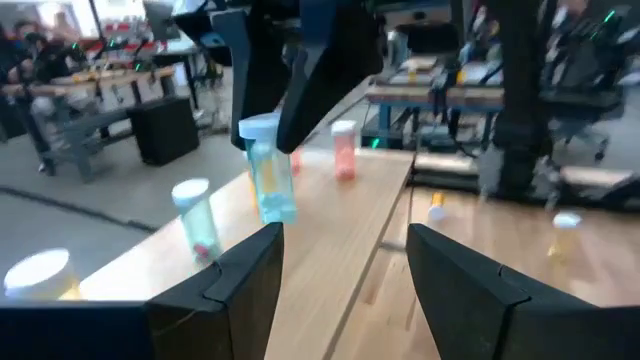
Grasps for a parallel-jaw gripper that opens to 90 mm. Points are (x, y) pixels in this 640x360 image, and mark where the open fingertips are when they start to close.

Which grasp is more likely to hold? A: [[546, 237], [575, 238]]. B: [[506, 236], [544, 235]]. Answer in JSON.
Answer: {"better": "A", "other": "misses"}

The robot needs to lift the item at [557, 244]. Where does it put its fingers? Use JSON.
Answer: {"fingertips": [[549, 224], [576, 253]]}

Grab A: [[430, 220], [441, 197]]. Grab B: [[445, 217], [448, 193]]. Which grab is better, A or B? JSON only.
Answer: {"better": "A", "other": "slips"}

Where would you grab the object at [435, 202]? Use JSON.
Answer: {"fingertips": [[425, 206], [448, 210]]}

